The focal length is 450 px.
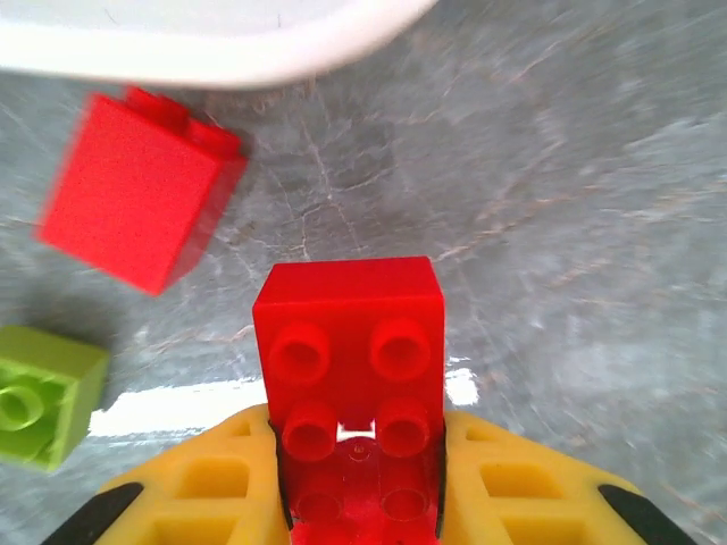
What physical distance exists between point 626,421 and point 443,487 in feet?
0.409

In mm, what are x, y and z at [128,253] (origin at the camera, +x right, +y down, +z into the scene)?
(-58, -4, 107)

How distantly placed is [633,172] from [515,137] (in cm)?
4.0

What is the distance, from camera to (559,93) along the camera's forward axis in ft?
0.434

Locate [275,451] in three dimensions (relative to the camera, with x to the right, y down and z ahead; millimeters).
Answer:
(-15, 30, 73)

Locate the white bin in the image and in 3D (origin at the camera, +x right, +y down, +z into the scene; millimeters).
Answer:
[205, 45], at (-26, -36, 71)

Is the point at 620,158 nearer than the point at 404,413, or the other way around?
the point at 404,413

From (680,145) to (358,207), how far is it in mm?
103

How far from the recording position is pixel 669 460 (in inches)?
6.62

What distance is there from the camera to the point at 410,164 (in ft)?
0.445

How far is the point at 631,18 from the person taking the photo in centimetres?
12.8

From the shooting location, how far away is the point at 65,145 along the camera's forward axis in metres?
0.129

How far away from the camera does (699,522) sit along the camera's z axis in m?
0.176

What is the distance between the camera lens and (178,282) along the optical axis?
0.464 ft

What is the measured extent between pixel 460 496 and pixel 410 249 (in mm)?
90

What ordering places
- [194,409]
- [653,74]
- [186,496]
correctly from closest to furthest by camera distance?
[186,496], [653,74], [194,409]

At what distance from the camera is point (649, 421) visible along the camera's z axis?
0.536 feet

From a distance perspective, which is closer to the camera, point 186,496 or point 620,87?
point 186,496

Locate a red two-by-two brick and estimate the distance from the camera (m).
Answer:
(347,352), 0.075 m
